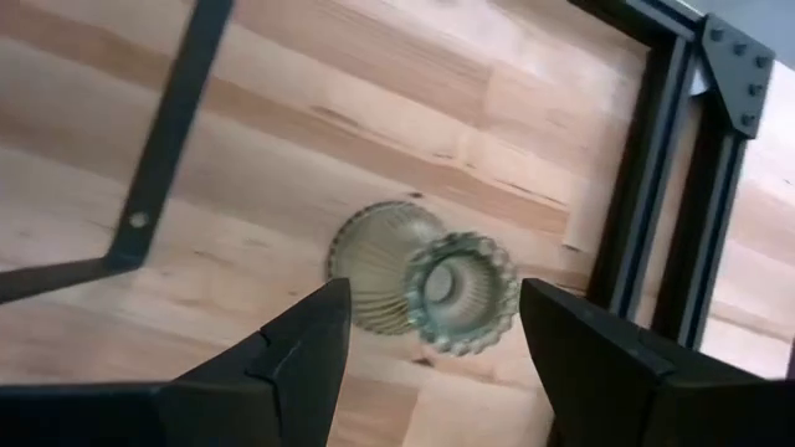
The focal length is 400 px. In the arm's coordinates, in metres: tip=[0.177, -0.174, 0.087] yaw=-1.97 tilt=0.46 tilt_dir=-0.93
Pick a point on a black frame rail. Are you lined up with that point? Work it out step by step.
Black frame rail: at (698, 205)
Spot straight below the gripper: (378, 266)
Error right in the image ≈ 0.205 m
Error up in the image ≈ 0.034 m
Image right, in the arm's axes = (cos(yaw), sin(yaw)) = (cos(-1.97), sin(-1.97)) = (-0.389, -0.921)
Image up, in the arm's axes = (-sin(yaw), cos(yaw)) = (0.921, -0.389)
Move = error right × image right + error up × image up = 0.205 × (-0.389, -0.921) + 0.034 × (0.921, -0.389) = (-0.048, -0.202) m
Target = tip + move = (0.177, -0.174) + (-0.048, -0.202) = (0.129, -0.376) m
Distance to move = √((-0.048)² + (-0.202)²) = 0.208 m
Lined up (within 0.02 m)? 0.208 ≥ 0.02, so no
